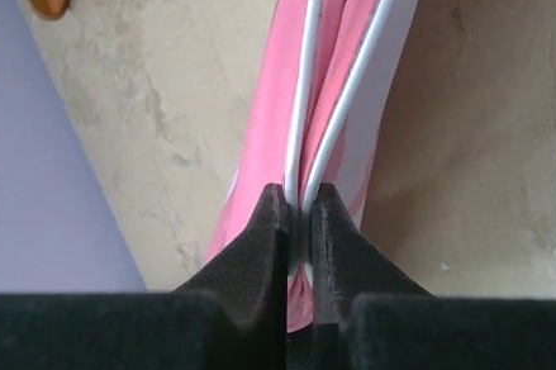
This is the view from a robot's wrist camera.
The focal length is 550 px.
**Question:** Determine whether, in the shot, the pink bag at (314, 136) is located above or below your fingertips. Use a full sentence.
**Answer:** The pink bag at (314, 136) appears above the fingertips in the shot.

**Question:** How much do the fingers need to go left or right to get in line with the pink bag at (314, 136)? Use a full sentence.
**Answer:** Relative to the jaws, the side-to-side position of the pink bag is 0.3 centimeters to the right.

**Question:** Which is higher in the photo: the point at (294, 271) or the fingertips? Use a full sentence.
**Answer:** In the photo, the fingertips appear higher than the point at (294, 271).

